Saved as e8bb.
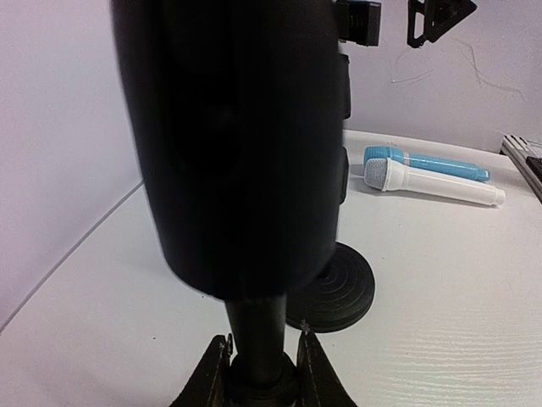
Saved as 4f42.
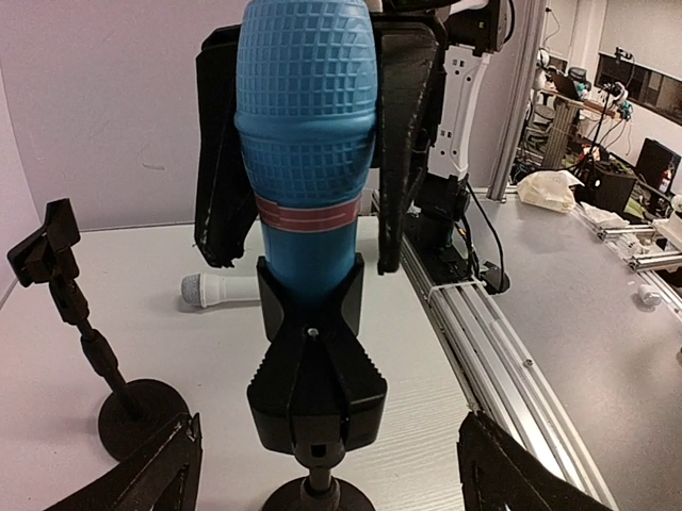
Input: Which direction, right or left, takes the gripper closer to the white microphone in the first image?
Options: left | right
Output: right
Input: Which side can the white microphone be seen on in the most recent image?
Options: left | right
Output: left
